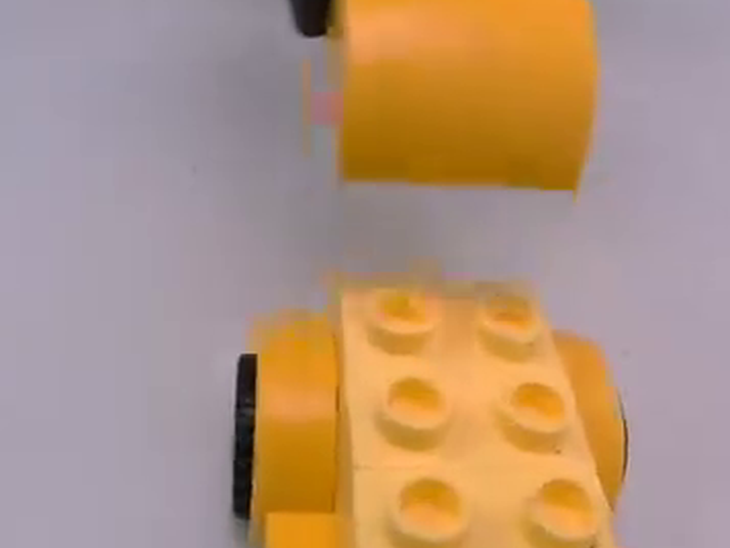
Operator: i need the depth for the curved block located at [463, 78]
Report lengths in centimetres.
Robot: 10.7
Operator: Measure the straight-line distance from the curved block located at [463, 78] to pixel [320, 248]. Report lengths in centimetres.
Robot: 8.8
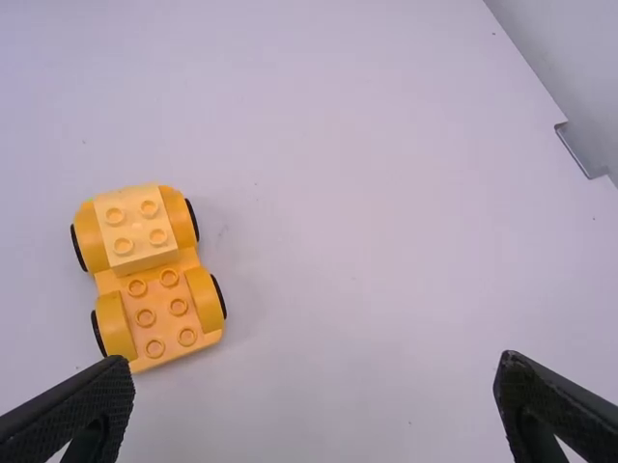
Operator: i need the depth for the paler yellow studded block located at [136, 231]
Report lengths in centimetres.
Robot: 18.2
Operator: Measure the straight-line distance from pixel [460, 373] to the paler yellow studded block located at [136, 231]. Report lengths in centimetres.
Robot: 21.3
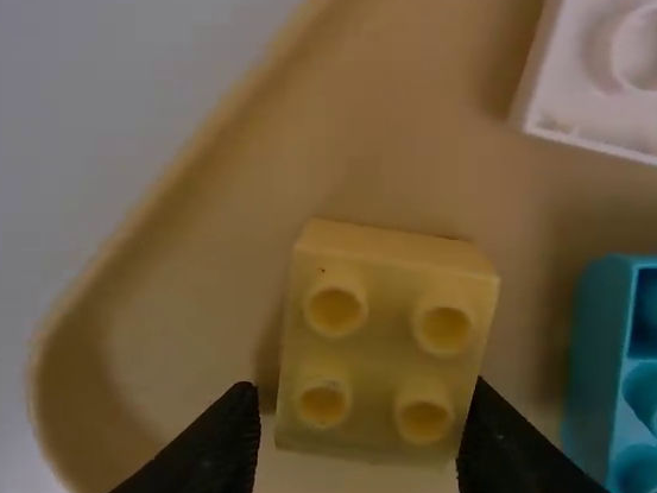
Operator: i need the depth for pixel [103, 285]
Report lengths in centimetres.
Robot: 9.6
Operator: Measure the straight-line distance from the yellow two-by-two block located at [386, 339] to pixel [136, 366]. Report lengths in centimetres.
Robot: 6.2
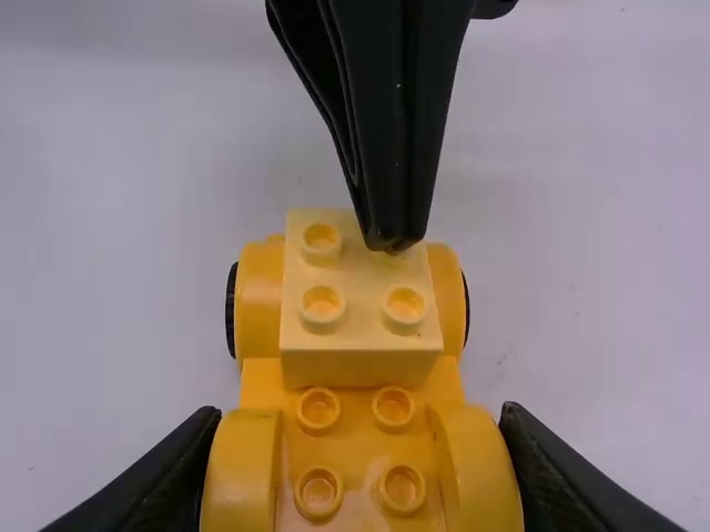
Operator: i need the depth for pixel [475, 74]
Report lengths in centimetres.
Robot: 25.0
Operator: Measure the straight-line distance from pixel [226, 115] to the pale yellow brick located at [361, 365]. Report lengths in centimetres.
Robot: 16.1
